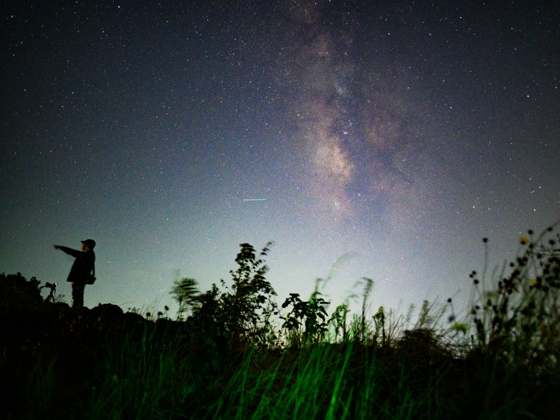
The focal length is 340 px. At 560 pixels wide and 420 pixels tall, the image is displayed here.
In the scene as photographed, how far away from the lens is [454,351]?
3.40 m

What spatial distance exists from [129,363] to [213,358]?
117cm

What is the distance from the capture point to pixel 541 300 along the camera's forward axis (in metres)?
2.24

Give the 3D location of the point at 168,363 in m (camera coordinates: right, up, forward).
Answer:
(-1.29, -1.77, 3.94)

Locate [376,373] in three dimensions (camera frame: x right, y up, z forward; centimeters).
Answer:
(91, -156, 324)

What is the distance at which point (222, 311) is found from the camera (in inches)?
289

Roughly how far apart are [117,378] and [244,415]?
1.38m

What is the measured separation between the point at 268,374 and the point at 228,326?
3.17 metres

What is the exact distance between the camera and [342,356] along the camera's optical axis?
370 cm

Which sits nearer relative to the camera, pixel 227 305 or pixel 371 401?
pixel 371 401

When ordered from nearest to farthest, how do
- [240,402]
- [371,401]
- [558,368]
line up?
[558,368] → [371,401] → [240,402]

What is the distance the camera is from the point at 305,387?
286 cm

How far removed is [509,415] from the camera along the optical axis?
77.2 inches

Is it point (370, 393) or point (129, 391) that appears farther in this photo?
point (129, 391)

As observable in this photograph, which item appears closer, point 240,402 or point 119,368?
point 240,402

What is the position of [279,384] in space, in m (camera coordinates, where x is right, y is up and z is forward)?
(0.00, -1.78, 3.48)

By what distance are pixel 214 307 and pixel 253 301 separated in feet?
2.70

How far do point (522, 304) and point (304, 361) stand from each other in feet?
7.40

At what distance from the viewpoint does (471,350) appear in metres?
3.18

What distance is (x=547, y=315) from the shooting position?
7.12 ft

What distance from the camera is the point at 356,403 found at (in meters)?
2.87

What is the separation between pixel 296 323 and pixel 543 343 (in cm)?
372

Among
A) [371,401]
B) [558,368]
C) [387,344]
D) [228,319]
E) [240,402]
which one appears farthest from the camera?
[228,319]
